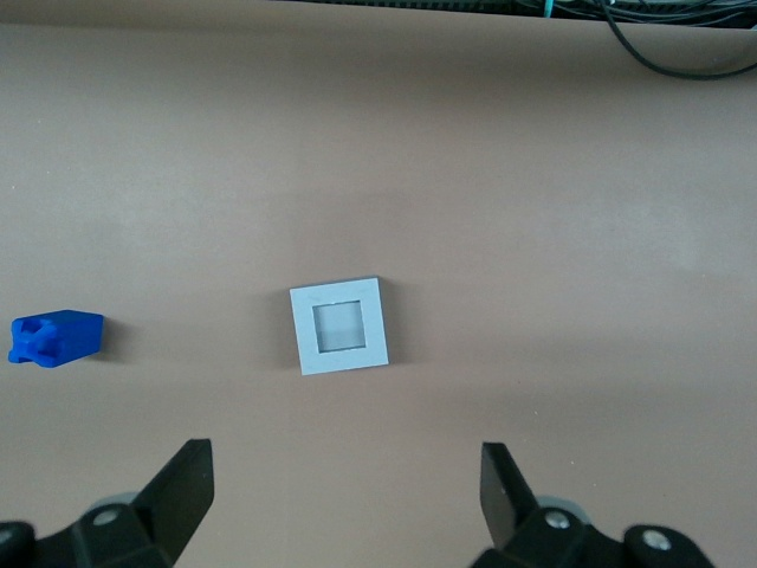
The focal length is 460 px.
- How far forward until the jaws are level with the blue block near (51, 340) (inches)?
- About 11.7 in.
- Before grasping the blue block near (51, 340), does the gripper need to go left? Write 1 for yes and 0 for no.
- 1
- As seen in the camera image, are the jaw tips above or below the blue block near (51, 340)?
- Below.
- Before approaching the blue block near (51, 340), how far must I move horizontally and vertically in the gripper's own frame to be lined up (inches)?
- Left by 13.0 in and down by 1.6 in.
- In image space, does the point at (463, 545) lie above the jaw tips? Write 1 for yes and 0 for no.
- 0.
